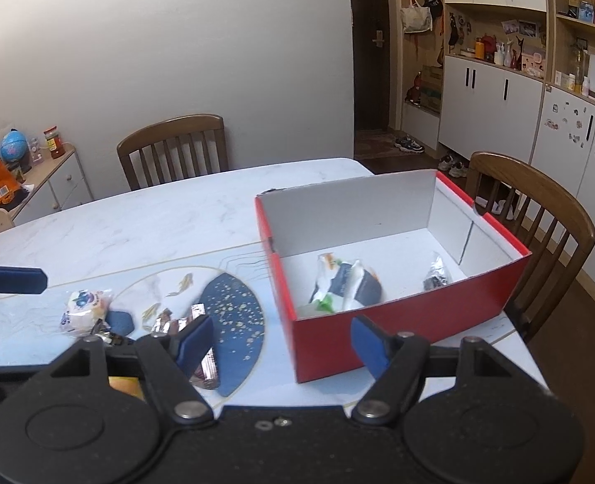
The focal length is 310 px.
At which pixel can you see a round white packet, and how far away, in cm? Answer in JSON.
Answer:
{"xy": [82, 309], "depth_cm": 32.7}

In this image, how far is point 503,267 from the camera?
264 mm

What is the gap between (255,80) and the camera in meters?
1.16

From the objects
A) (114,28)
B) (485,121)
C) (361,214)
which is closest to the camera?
(361,214)

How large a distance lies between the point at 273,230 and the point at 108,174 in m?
1.17

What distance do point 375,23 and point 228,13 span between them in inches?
87.18

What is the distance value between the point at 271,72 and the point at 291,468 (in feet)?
4.41

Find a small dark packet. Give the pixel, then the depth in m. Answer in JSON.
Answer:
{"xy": [435, 277], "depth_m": 0.356}

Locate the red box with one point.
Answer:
(394, 330)

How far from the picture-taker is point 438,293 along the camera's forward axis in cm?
25.3

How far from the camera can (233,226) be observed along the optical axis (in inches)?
21.11

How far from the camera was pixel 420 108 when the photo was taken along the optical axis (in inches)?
101.53

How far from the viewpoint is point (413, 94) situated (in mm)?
2642

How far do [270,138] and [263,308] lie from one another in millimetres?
1093

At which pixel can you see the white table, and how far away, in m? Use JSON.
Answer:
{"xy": [145, 230], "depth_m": 0.541}

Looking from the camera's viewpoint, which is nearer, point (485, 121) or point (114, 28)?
point (114, 28)

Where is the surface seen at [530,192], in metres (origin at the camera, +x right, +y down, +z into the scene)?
(0.634, -0.136, 0.654)

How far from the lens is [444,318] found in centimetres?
28.9

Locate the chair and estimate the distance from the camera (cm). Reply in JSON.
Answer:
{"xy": [540, 196], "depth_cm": 62.7}

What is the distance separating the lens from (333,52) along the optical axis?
3.804 feet

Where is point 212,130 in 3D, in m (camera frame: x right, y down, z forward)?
(-0.344, -0.460, 1.176)

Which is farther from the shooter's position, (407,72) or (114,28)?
(407,72)
